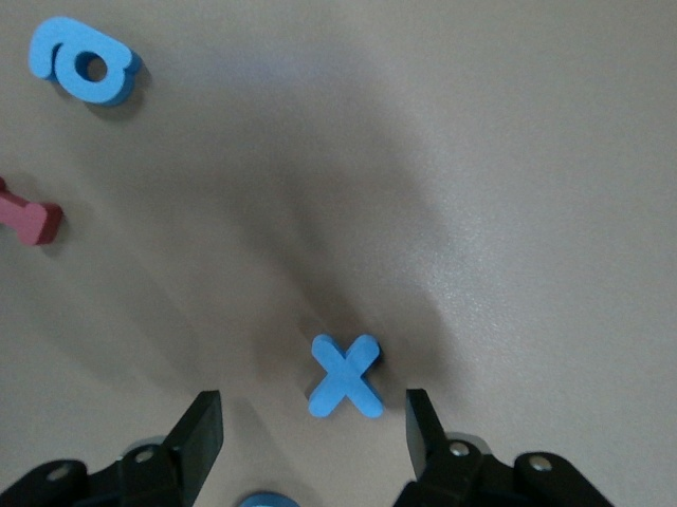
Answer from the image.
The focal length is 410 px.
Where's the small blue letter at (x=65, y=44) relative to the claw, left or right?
Left.
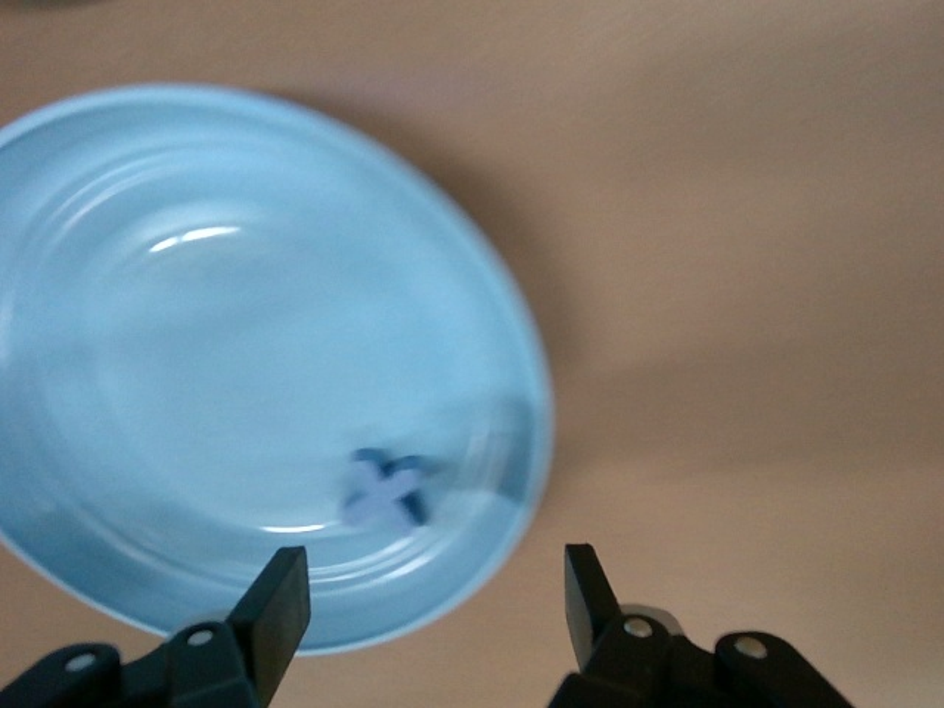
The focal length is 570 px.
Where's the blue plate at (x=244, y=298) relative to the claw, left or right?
Left.
